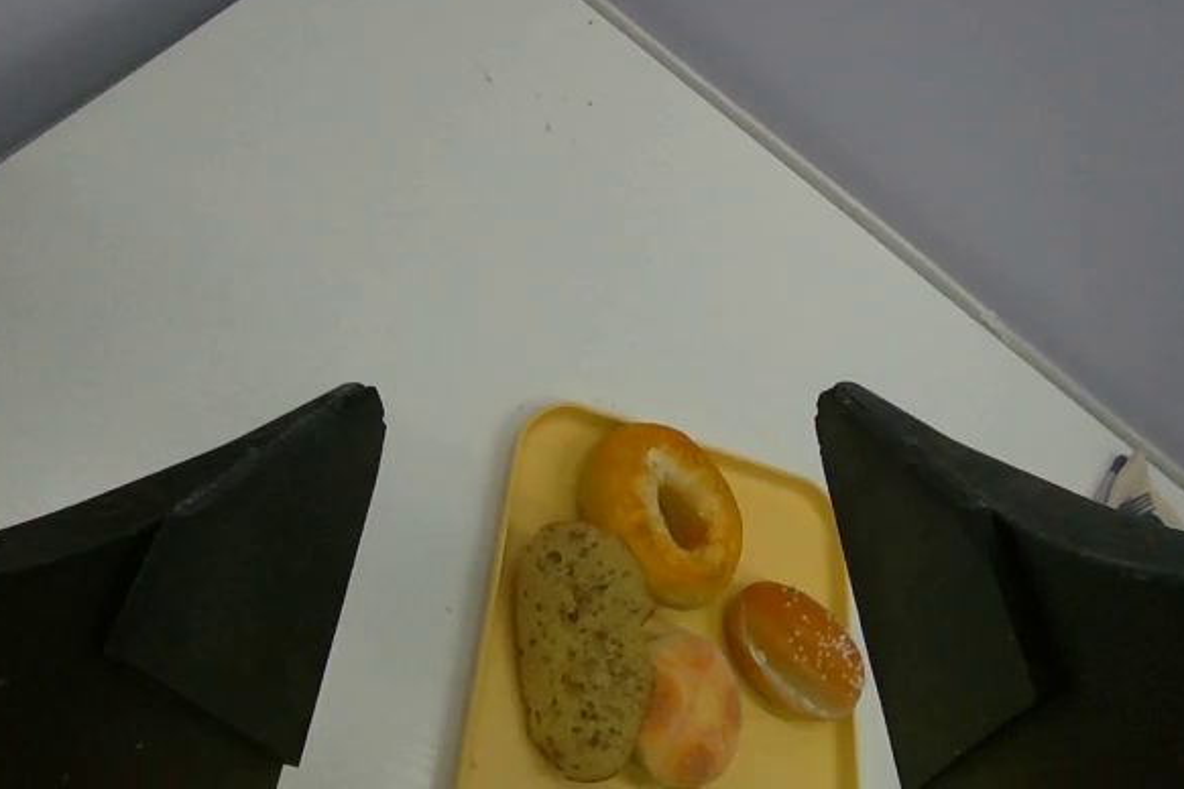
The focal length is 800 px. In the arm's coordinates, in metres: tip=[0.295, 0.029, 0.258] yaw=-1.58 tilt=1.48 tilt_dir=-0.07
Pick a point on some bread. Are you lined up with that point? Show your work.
Bread: at (586, 607)
Going straight down, the gripper lands at: (319, 633)
Offset right in the picture ≈ 0.107 m
Offset up in the picture ≈ 0.015 m
Picture right, in the arm's axes = (cos(yaw), sin(yaw)) = (cos(-1.58), sin(-1.58)) = (-0.009, -1.000)
Picture up, in the arm's axes = (-sin(yaw), cos(yaw)) = (1.000, -0.009)
Move = offset right × picture right + offset up × picture up = 0.107 × (-0.009, -1.000) + 0.015 × (1.000, -0.009) = (0.014, -0.107) m
Target = tip + move = (0.295, 0.029) + (0.014, -0.107) = (0.309, -0.078) m
Length of the move = √(0.014² + (-0.107)²) = 0.108 m
Lined up (within 0.02 m)? 0.108 ≥ 0.02, so no
